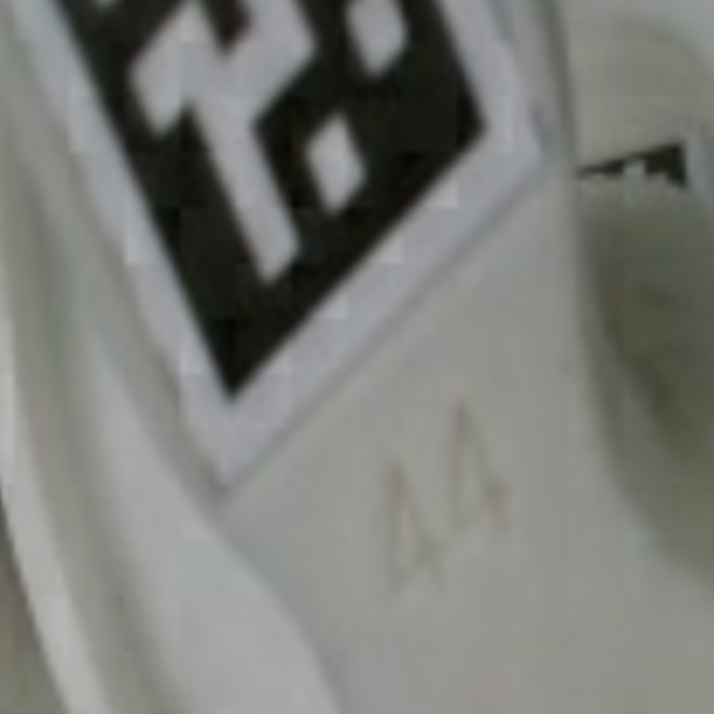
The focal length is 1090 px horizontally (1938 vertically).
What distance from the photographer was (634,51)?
16.7 centimetres

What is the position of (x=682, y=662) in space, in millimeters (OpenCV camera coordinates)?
(22, 11, 71)

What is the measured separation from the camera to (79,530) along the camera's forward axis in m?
0.196

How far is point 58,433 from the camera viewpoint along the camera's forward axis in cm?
19.4

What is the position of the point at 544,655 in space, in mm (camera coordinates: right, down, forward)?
(13, 11, 73)

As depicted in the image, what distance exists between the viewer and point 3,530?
20.9 cm

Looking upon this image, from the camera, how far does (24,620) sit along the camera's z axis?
0.205 metres

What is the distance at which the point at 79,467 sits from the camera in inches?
7.74

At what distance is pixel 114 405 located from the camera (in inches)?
7.77

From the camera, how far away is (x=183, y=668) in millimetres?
204

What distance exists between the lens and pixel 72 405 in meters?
0.195
